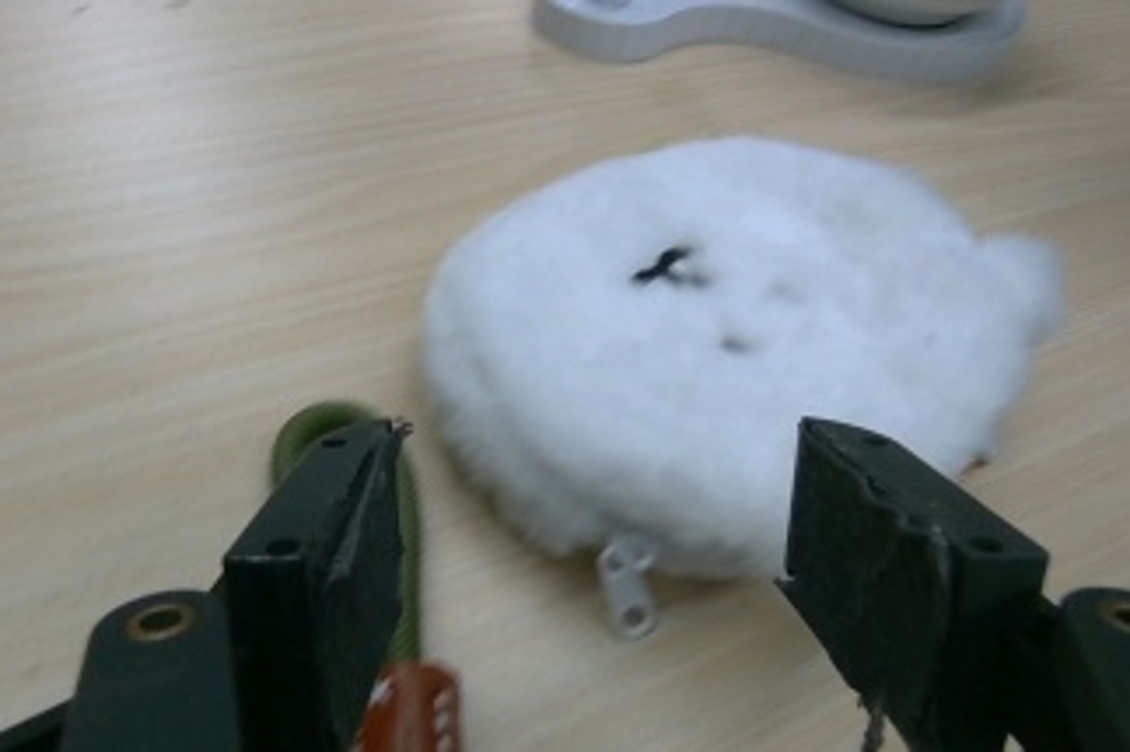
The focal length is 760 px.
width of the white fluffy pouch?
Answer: 13 cm
